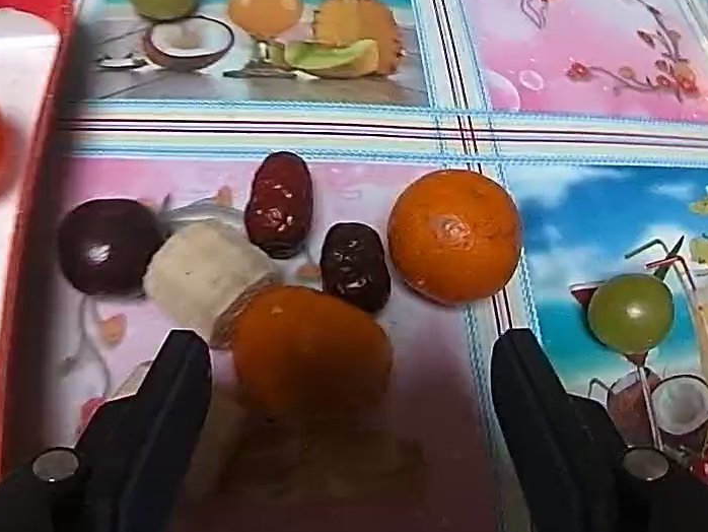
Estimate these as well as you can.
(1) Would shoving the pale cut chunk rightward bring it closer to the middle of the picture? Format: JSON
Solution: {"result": "yes"}
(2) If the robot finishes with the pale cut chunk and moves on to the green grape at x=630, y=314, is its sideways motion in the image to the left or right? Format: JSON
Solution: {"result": "right"}
